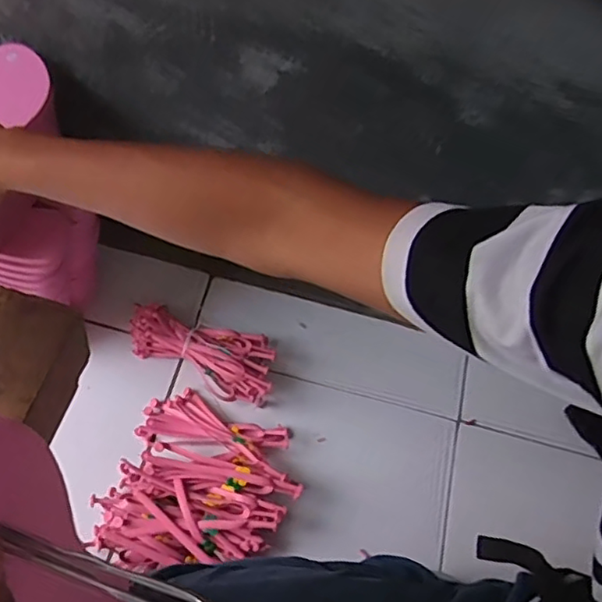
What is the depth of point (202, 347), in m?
0.835
